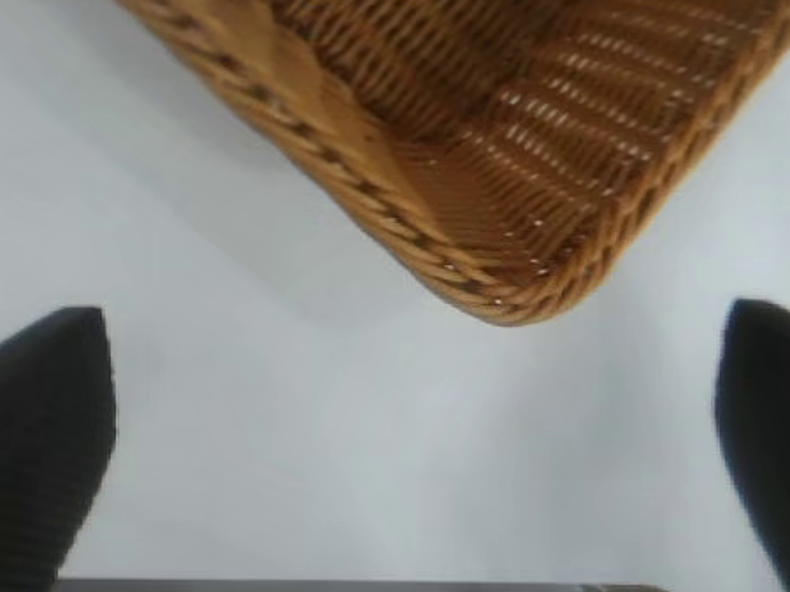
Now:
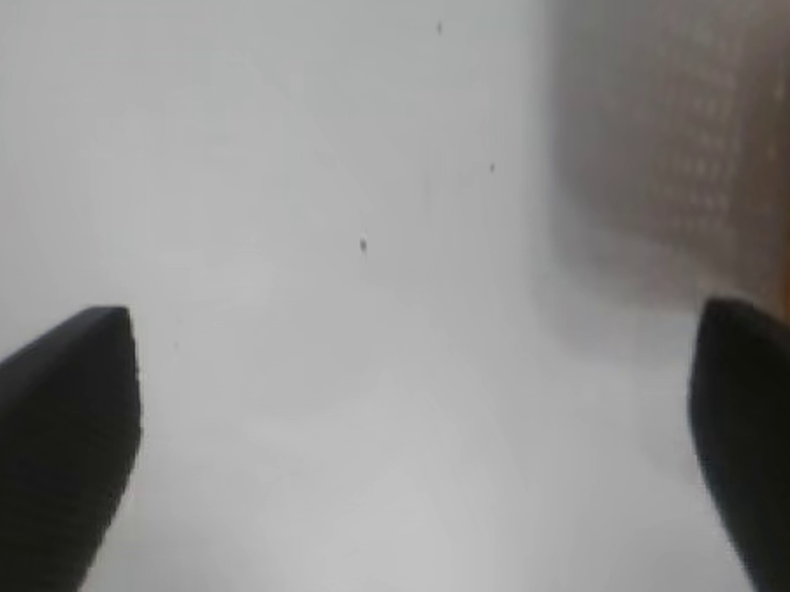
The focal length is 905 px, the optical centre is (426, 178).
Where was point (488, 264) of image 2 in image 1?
out of view
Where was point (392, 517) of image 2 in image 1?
out of view
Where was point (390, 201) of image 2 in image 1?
out of view
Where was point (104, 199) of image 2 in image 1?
out of view
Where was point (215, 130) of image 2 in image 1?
out of view
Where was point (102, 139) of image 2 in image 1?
out of view
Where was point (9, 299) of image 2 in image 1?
out of view
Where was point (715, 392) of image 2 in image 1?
on the gripper
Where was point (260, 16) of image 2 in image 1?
out of view
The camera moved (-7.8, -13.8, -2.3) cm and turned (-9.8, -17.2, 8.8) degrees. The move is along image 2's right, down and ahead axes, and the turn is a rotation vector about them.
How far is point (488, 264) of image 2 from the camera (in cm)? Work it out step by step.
In image 1: out of view, so can't triangulate
Depth by eye ≈ 31.4 cm
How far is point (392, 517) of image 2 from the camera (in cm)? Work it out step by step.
In image 1: out of view, so can't triangulate
Depth by eye ≈ 33.3 cm
